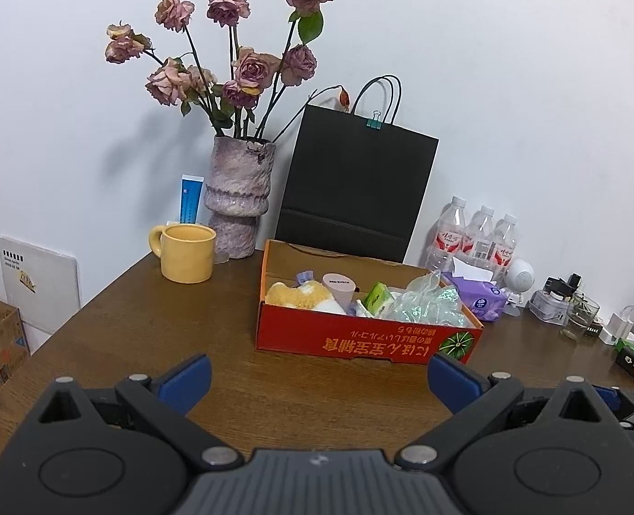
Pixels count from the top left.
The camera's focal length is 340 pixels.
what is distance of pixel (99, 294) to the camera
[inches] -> approx. 17.6 in
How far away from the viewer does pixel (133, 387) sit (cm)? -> approx. 8.3 cm
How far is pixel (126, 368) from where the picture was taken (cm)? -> approx. 33.2 cm
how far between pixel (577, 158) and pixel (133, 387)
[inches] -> approx. 39.1 in
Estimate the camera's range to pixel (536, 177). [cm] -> approx. 70.3 cm
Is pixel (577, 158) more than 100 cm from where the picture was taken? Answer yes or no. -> no
